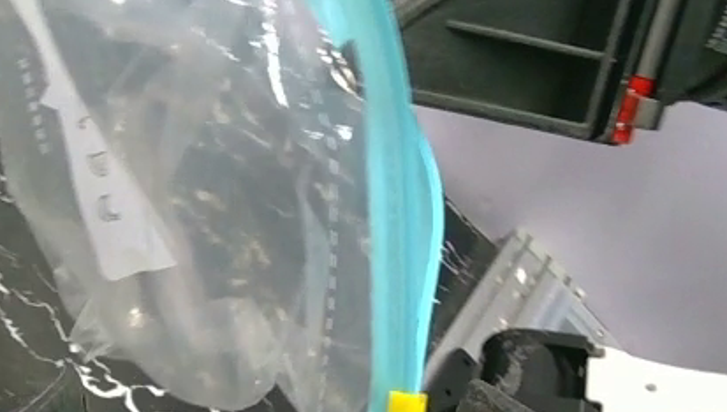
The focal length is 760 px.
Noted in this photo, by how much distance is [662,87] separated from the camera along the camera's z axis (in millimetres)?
244

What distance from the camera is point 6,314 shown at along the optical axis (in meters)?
0.433

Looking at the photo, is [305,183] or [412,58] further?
[412,58]

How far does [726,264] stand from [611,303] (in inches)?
4.48

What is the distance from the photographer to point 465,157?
2.550 ft

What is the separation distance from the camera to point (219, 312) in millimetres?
221

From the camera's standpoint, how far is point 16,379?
0.416m

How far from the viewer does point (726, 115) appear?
65.4 centimetres

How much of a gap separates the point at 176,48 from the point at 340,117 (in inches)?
1.82

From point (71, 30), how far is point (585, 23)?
0.151m

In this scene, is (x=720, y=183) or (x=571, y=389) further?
(x=720, y=183)

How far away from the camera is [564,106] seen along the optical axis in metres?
0.248

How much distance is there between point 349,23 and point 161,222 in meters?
0.076

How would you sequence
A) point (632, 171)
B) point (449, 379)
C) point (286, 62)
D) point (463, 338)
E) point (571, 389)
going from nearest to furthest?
point (286, 62) < point (571, 389) < point (449, 379) < point (463, 338) < point (632, 171)

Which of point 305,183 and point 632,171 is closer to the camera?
point 305,183

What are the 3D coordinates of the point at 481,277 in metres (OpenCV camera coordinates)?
(0.108, 0.068, 0.726)

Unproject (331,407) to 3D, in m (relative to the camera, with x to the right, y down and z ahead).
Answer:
(-0.009, 0.056, 0.206)

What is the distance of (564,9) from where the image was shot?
0.245 meters

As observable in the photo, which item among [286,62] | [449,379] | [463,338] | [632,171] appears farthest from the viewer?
[632,171]

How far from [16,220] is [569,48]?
1.212 ft

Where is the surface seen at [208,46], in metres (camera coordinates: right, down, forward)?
(-0.040, -0.041, 0.198)

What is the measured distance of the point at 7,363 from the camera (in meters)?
0.417

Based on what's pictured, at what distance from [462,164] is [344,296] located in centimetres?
59.2
